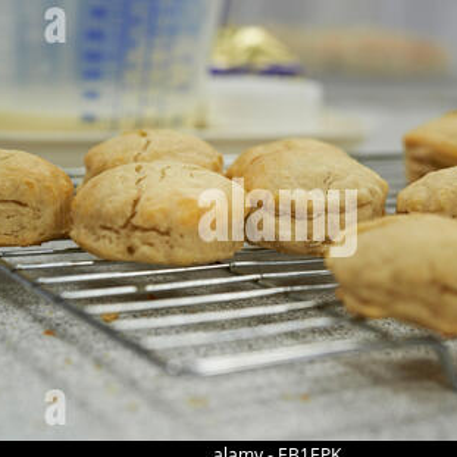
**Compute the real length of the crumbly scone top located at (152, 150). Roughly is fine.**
55 mm

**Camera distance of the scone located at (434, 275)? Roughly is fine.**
365 mm

